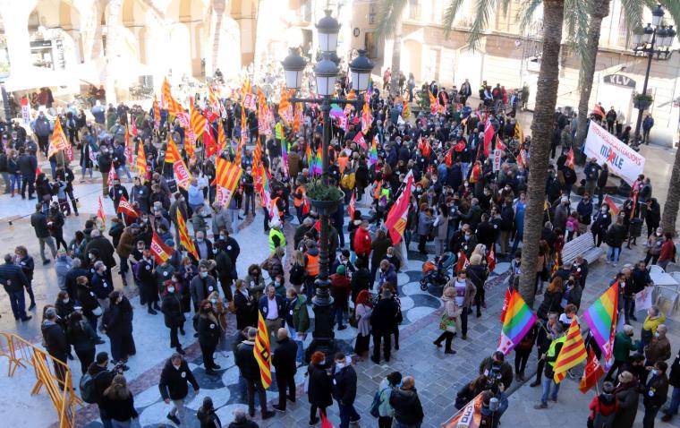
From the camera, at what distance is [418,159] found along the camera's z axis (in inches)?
801

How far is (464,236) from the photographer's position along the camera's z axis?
1441 cm

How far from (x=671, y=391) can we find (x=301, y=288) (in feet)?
23.0

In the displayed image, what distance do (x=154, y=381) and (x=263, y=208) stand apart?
7598 mm

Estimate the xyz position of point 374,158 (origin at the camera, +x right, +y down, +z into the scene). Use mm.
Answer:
(1044, -1695, 20359)

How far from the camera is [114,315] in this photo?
11.3 m

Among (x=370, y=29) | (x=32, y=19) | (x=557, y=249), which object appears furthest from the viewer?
(x=370, y=29)

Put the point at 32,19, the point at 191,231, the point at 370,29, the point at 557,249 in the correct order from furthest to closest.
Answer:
1. the point at 370,29
2. the point at 32,19
3. the point at 191,231
4. the point at 557,249

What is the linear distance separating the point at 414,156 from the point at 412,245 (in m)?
4.40

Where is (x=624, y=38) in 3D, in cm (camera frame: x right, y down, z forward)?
(1301, -799, 3066)

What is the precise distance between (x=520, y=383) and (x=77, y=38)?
33.0m

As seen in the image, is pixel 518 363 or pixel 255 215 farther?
pixel 255 215

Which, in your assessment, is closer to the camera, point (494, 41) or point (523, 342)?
point (523, 342)

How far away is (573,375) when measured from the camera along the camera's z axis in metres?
11.6

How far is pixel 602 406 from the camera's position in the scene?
30.6 ft

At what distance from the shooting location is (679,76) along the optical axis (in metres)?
28.2

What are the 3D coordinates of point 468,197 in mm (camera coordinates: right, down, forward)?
(3211, -414, 16797)

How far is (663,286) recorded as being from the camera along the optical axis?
13.9 m

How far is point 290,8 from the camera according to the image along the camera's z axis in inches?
1884

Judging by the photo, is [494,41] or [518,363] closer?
[518,363]

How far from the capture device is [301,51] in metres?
46.6

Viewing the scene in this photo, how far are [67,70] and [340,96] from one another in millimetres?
12204

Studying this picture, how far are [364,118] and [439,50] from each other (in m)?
20.6
